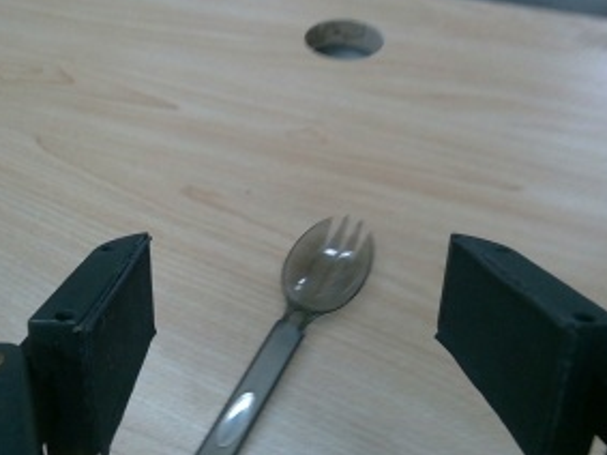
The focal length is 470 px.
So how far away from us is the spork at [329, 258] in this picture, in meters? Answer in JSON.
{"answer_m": 0.18}
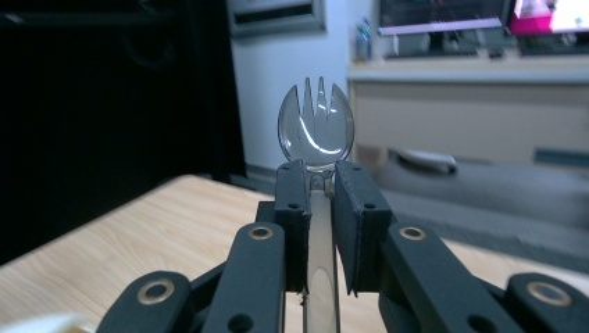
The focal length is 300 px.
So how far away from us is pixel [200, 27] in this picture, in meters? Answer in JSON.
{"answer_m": 1.52}
